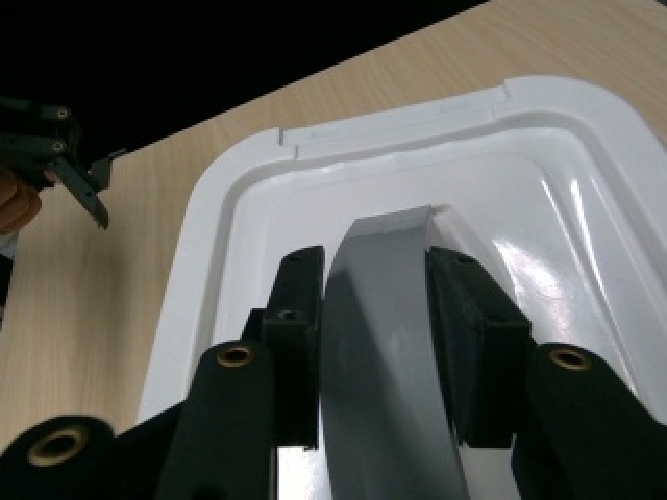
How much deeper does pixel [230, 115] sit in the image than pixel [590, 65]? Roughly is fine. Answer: 84 mm
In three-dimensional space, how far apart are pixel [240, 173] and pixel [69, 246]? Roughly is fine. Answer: 293 mm
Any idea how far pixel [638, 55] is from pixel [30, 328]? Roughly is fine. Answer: 525 mm
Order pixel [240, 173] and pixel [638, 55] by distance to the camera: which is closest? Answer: Pixel [240, 173]
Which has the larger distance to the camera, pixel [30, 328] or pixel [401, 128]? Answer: Pixel [30, 328]
